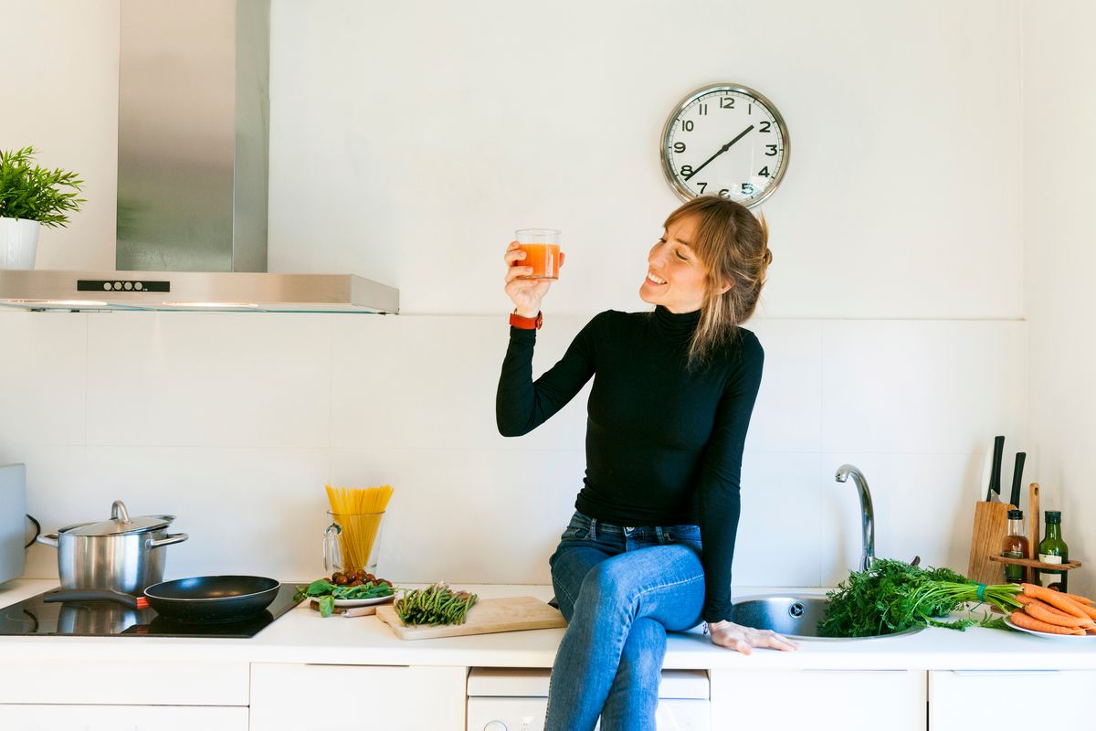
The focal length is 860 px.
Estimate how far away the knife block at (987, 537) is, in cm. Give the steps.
Opposite edges: (995, 501), (984, 583)
Actual size ≈ 22.2 cm
Apparent size = √((995 - 984)² + (583 - 501)²) = 83 px
Depth = focal length × actual size / apparent size = 860 × 22.2 / 83 = 230.0 cm
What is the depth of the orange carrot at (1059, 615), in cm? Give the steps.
Opposite edges: (1023, 606), (1095, 625)
Actual size ≈ 16.1 cm
Apparent size = √((1095 - 1023)² + (625 - 606)²) = 74 px
Depth = focal length × actual size / apparent size = 860 × 16.1 / 74 = 187.1 cm
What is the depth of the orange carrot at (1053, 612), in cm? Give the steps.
Opposite edges: (1019, 596), (1090, 623)
Actual size ≈ 17.0 cm
Apparent size = √((1090 - 1019)² + (623 - 596)²) = 76 px
Depth = focal length × actual size / apparent size = 860 × 17.0 / 76 = 192.4 cm
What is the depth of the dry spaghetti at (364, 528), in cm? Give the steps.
Opposite edges: (357, 487), (357, 573)
Actual size ≈ 22.5 cm
Apparent size = 573 - 487 = 86 px
Depth = focal length × actual size / apparent size = 860 × 22.5 / 86 = 225.0 cm
